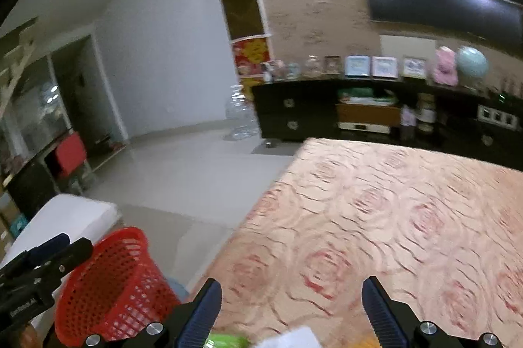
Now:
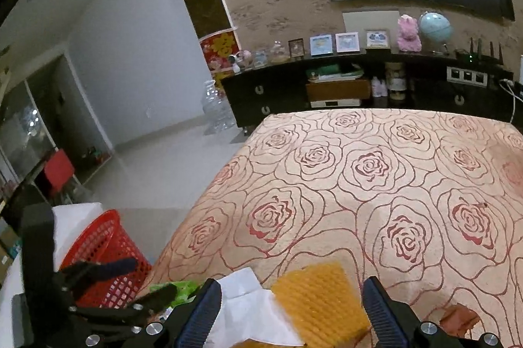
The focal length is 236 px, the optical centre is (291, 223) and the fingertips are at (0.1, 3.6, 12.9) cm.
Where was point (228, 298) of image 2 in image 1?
out of view
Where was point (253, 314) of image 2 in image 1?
out of view
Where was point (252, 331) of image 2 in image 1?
out of view
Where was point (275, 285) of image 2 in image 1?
out of view
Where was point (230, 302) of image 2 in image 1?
out of view
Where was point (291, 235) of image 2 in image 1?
[352, 294]
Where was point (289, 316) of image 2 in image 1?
out of view
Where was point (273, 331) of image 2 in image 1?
out of view
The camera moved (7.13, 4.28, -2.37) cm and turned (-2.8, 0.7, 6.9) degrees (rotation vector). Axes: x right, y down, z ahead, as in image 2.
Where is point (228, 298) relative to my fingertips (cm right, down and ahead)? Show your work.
Same point in image 1: out of view, so can't triangulate
Estimated depth ≈ 22.6 cm
Right of the camera ≈ -6.5 cm
Down from the camera ≈ 7.7 cm
From the fingertips = (right, down, depth) − fingertips = (-6.5, 7.7, 22.6) − (0.1, 3.6, 12.9) = (-6.6, 4.1, 9.7) cm
Would the fingertips close on that exact spot? no
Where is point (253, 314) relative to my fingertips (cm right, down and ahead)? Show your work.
Same point in image 1: out of view, so can't triangulate
Estimated depth ≈ 19.5 cm
Right of the camera ≈ -3.4 cm
Down from the camera ≈ 8.1 cm
From the fingertips = (right, down, depth) − fingertips = (-3.4, 8.1, 19.5) − (0.1, 3.6, 12.9) = (-3.5, 4.5, 6.6) cm
Would the fingertips close on that exact spot? no
